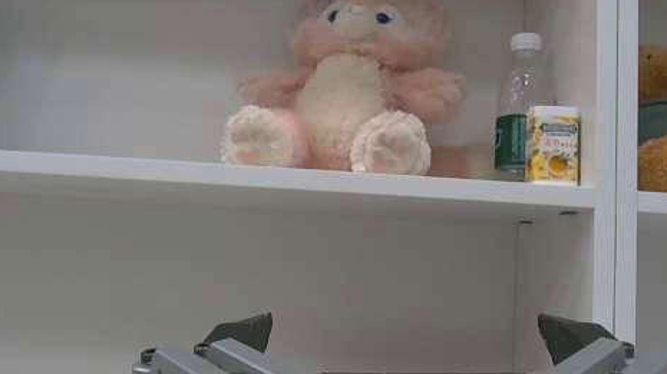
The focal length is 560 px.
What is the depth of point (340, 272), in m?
0.705
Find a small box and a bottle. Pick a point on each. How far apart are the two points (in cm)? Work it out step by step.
Small box: at (552, 126), depth ~ 52.2 cm
Bottle: at (524, 88), depth ~ 59.2 cm
Difference in the image plane ~ 5.0 cm
Depth difference = 59.2 - 52.2 = 7.0 cm
Straight-line distance = sqrt(difference in the image plane**2 + depth difference**2) = sqrt(5.0**2 + 7.0**2) = 8.6 cm
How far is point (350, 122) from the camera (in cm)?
57.3
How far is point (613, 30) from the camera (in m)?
0.502
